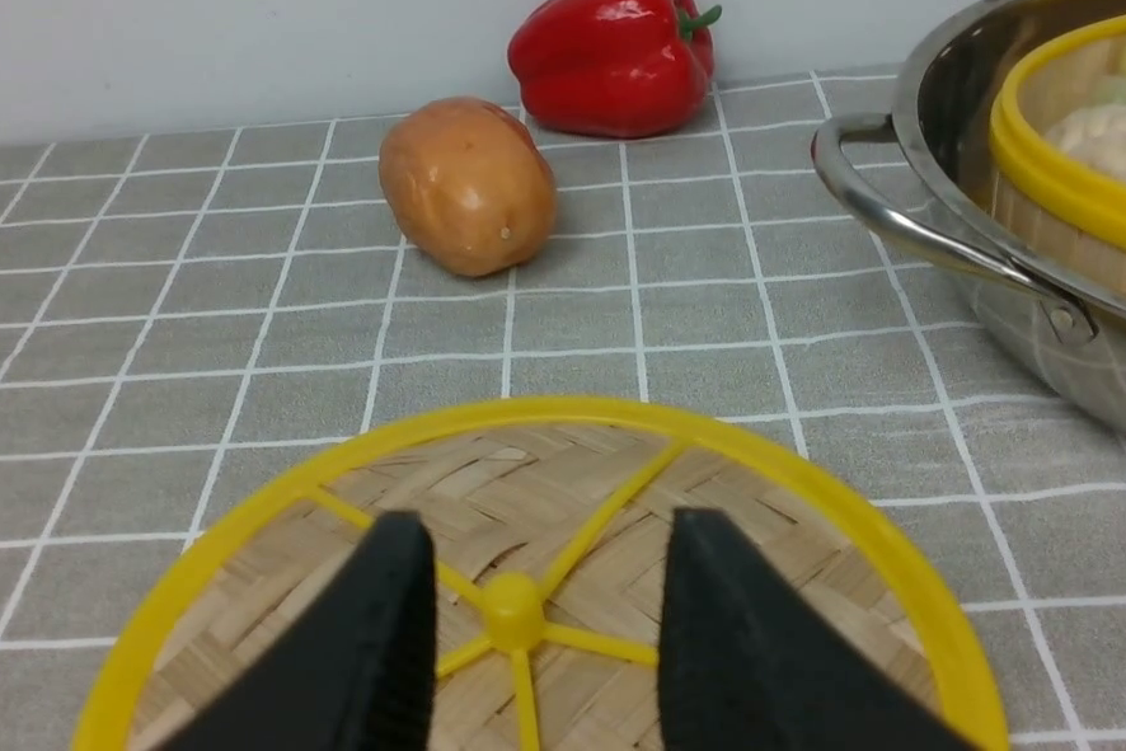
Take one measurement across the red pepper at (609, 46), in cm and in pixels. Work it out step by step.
Physical size ≈ 9.0 cm
Endpoints: (512, 37), (712, 57)
Size in pixels = √((712 - 512)² + (57 - 37)²) = 201 px
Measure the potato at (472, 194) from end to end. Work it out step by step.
Physical size ≈ 7.3 cm
Endpoints: (420, 108), (516, 265)
Size in pixels = √((516 - 420)² + (265 - 108)²) = 184 px
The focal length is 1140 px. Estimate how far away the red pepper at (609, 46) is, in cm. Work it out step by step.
Depth = focal length × physical size / size in pixels = 1140 × 9.0 / 201 = 51.0 cm
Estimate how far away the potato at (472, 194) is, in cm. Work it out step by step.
Depth = focal length × physical size / size in pixels = 1140 × 7.3 / 184 = 45.2 cm
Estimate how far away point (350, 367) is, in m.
0.41
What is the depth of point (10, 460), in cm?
38.6
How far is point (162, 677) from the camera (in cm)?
28.2
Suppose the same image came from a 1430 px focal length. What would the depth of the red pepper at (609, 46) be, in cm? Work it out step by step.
Depth = focal length × physical size / size in pixels = 1430 × 9.0 / 201 = 64.0 cm
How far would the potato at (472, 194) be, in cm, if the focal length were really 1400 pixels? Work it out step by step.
Depth = focal length × physical size / size in pixels = 1400 × 7.3 / 184 = 55.5 cm
